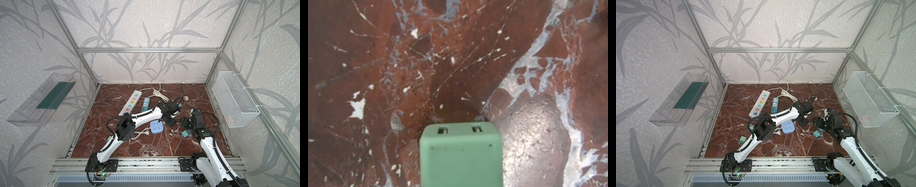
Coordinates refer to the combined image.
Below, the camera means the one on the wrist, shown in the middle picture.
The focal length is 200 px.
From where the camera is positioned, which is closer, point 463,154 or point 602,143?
point 463,154

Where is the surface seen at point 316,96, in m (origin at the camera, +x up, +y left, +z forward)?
(-0.002, 0.080, 0.111)

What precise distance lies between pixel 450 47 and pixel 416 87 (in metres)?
0.029

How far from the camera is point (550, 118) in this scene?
0.119 metres

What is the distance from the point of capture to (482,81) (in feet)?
0.373

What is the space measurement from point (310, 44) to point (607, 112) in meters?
0.176

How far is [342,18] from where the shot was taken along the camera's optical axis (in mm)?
106

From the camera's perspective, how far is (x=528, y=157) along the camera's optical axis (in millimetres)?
122

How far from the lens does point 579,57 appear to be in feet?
0.373

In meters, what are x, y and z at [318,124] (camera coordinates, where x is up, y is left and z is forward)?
(-0.017, 0.080, 0.114)

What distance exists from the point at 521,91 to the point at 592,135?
0.053 meters

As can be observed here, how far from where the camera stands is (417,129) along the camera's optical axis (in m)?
0.116

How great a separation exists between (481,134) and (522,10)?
6.8cm

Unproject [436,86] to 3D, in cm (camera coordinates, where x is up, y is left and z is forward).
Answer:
(0.4, 1.2, 11.3)

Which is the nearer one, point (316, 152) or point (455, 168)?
point (455, 168)

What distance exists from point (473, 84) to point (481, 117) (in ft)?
0.062

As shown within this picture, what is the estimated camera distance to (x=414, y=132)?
116mm

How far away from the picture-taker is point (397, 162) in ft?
0.390

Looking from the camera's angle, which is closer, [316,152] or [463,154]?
[463,154]

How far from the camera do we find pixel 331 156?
0.117 m
